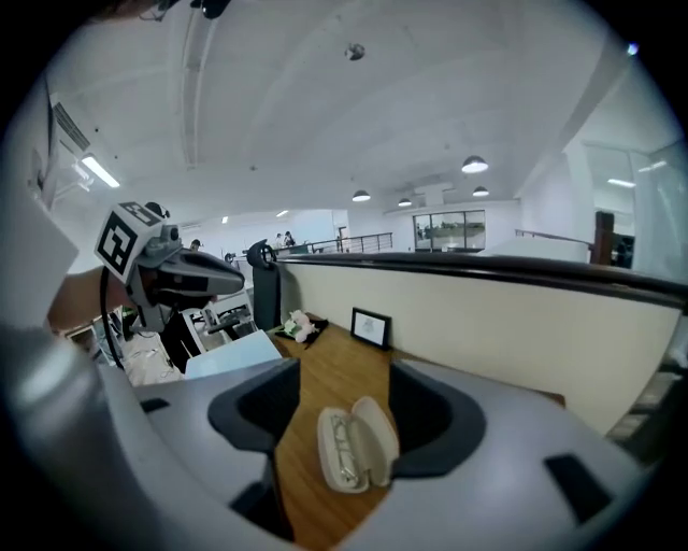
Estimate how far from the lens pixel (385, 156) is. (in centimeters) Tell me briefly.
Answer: The range from the camera to pixel (385, 156) is 391.1 cm.
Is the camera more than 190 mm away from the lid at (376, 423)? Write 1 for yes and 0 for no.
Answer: 1
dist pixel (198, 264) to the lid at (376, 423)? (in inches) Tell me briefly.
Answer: Measured point to point, pixel (198, 264) and the lid at (376, 423) are 15.8 in apart.
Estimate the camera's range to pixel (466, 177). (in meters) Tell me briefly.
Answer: Seen from the camera, pixel (466, 177) lies at a depth of 4.411 m.
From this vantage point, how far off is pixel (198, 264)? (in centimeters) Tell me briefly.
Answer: From the lens, pixel (198, 264) is about 18.0 cm away.
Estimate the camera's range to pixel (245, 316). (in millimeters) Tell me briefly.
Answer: The z-distance from the camera to pixel (245, 316) is 1590 mm.
